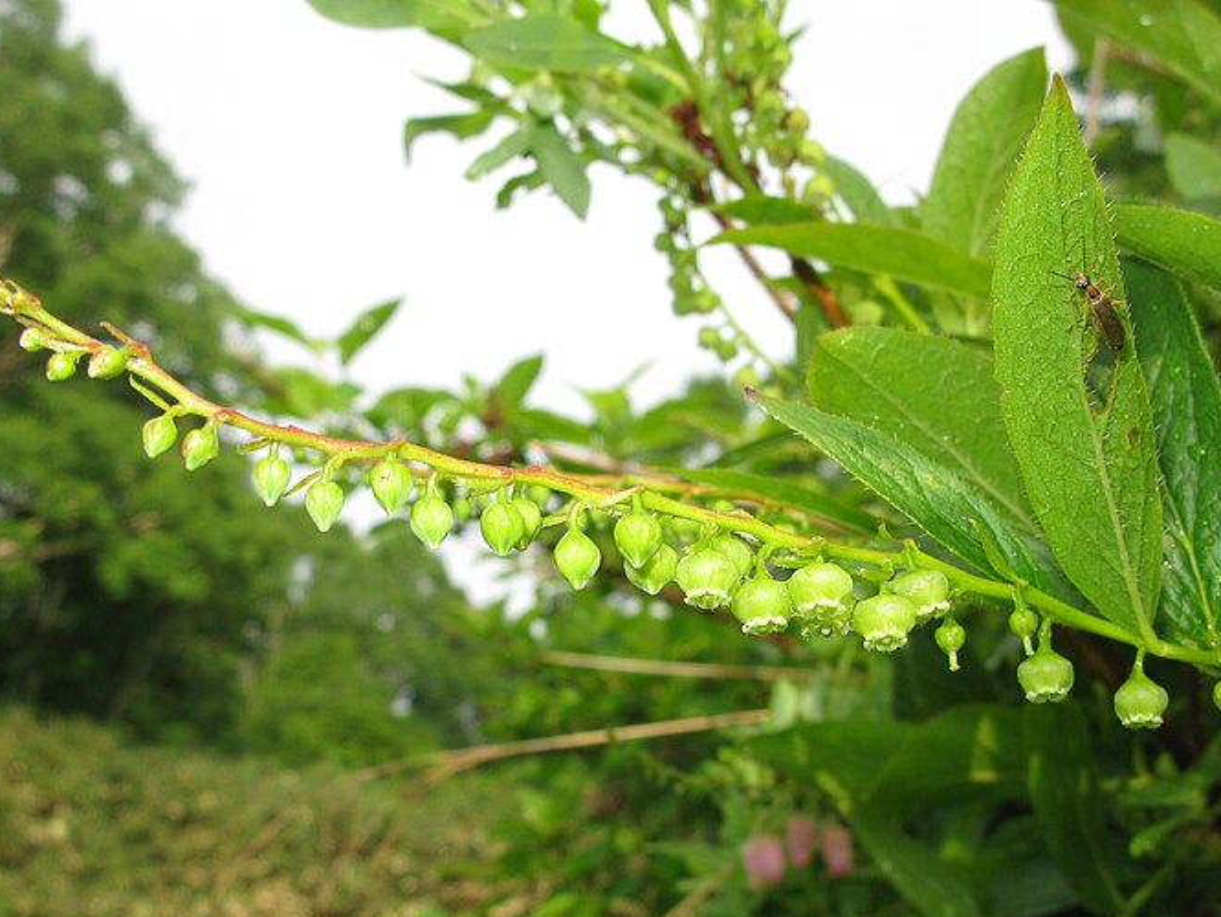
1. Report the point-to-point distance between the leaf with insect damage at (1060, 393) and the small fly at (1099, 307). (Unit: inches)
I get 0.3 in.
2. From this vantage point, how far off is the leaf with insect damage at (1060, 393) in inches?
Approximately 4.9 in.
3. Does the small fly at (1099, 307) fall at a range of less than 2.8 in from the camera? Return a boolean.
False
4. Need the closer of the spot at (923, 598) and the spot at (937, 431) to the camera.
The spot at (923, 598).
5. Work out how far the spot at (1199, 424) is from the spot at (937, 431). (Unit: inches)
Approximately 1.0 in.
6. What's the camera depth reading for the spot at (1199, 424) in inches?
5.5 in from the camera.
